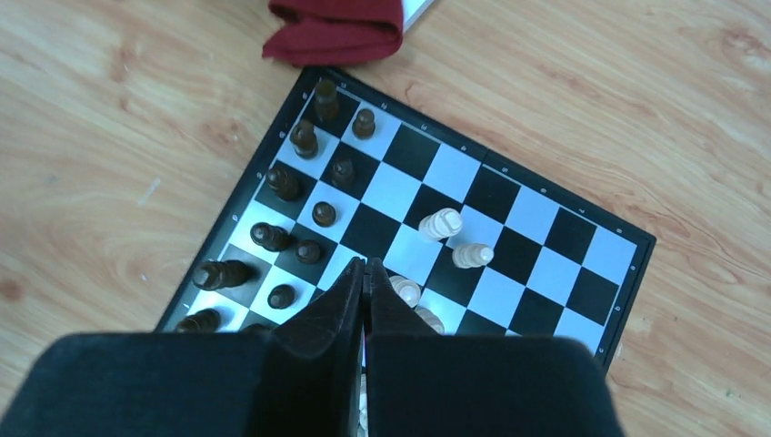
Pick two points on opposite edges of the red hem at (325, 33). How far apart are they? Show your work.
Physical size ≈ 8.7 cm
Edge pixels: (275, 33), (402, 33)
Size in pixels = 402 - 275 = 127 px
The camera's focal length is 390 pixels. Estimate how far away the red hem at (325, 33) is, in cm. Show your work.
Distance from the camera = focal length · physical size / size in pixels = 390 · 8.7 / 127 = 26.7 cm
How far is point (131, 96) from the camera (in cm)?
27.3
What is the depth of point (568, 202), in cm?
27.9
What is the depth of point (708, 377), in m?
0.292
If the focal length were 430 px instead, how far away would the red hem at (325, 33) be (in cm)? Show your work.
Distance from the camera = focal length · physical size / size in pixels = 430 · 8.7 / 127 = 29.5 cm
